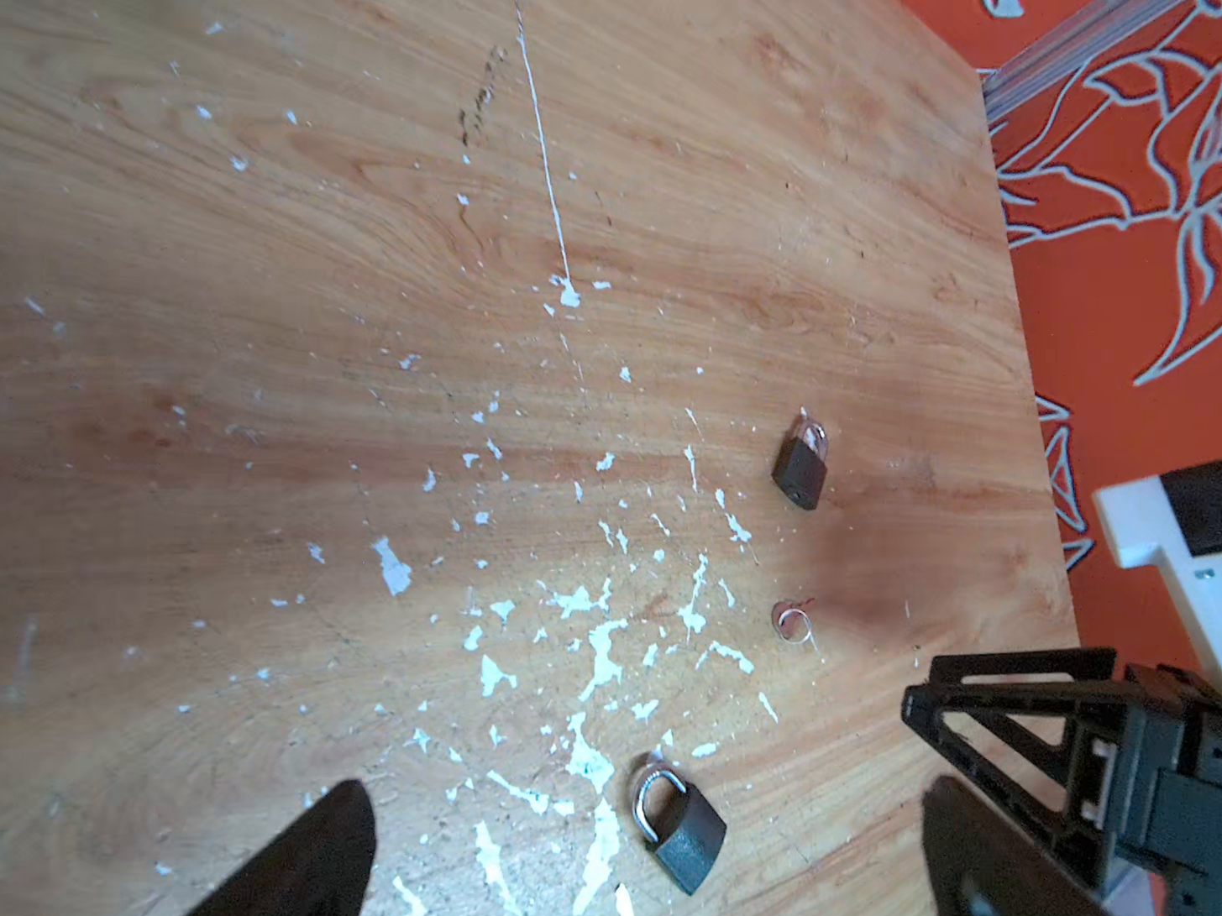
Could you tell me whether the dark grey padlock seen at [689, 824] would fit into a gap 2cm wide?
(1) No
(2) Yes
1
